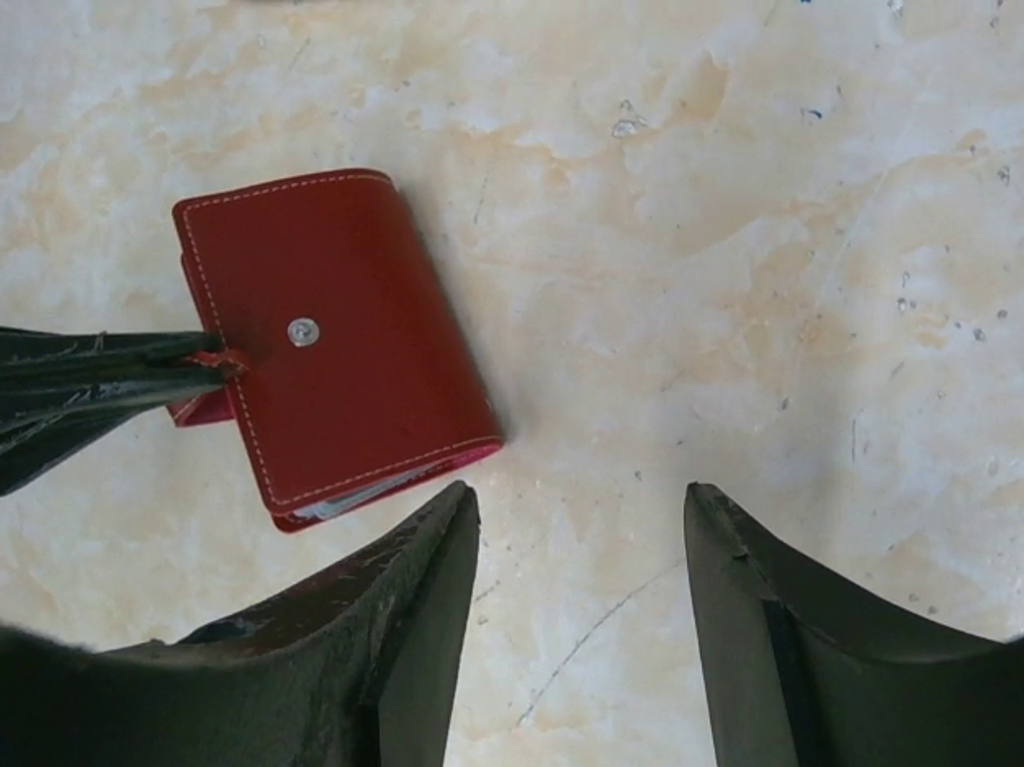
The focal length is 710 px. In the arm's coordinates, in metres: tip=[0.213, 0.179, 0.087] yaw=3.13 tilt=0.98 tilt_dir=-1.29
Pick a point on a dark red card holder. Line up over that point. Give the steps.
Dark red card holder: at (354, 399)
Spot straight below the gripper: (684, 475)
Gap right in the picture ≈ -0.091 m
Gap up in the picture ≈ 0.022 m
Picture right, in the arm's axes = (cos(yaw), sin(yaw)) = (cos(3.13), sin(3.13)) = (-1.000, 0.012)
Picture up, in the arm's axes = (-sin(yaw), cos(yaw)) = (-0.012, -1.000)
Move = gap right × picture right + gap up × picture up = -0.091 × (-1.000, 0.012) + 0.022 × (-0.012, -1.000) = (0.091, -0.023) m
Target = tip + move = (0.213, 0.179) + (0.091, -0.023) = (0.304, 0.156) m
Length of the move = √(0.091² + (-0.023)²) = 0.094 m
Lined up already (within 0.02 m)? 0.094 ≥ 0.02, so no
